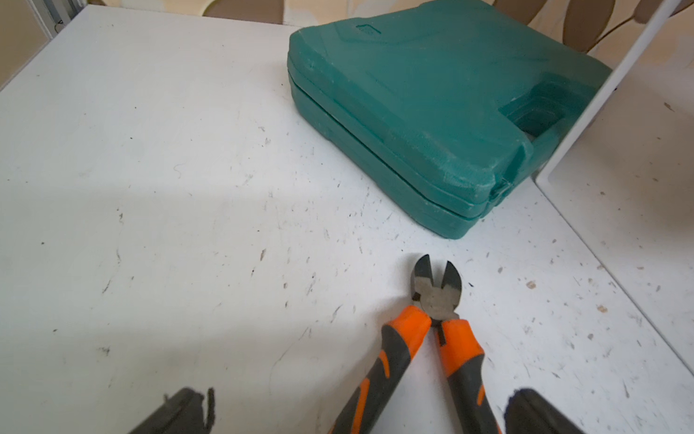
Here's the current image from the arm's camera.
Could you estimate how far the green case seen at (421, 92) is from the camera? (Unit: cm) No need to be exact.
22 centimetres from the camera.
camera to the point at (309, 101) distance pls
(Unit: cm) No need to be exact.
Depth: 25 centimetres.
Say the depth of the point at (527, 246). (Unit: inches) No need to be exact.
It's 8 inches away.
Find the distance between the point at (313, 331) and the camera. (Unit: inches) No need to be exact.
It's roughly 6 inches from the lens.
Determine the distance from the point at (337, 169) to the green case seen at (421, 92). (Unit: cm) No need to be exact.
Straight line: 8 centimetres.
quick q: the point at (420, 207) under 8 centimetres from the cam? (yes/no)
no
